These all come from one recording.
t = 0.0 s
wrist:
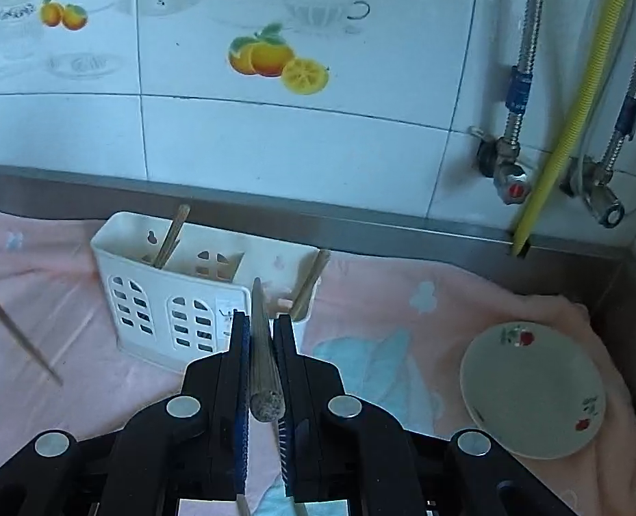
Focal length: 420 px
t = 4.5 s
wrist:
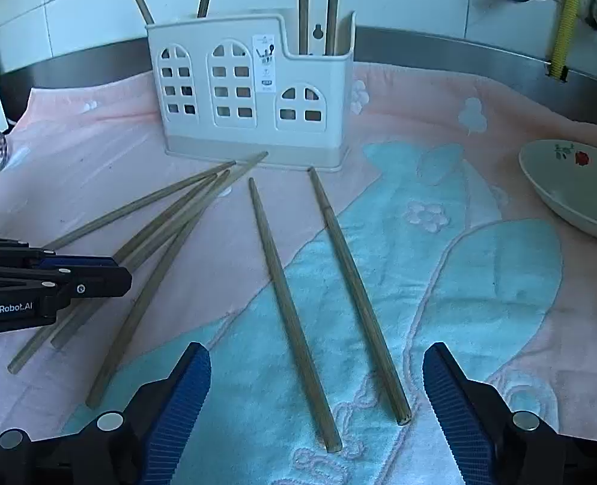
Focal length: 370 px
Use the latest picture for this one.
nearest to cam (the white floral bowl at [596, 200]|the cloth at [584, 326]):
The cloth
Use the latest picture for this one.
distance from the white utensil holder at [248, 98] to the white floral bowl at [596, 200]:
13.7 inches
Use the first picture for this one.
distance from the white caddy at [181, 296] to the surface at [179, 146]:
7.6 inches
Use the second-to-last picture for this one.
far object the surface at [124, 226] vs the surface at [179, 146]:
The surface at [179, 146]
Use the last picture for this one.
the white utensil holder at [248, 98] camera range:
11.9 inches
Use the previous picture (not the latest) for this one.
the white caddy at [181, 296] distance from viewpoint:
12.9 inches
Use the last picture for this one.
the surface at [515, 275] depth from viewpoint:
8.7 inches
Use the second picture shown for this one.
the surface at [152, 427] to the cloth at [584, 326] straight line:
9.5 inches
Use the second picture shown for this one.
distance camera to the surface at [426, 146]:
14.8 inches
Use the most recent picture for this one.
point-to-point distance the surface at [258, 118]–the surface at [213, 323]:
7.5 inches
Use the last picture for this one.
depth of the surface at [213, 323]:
7.9 inches
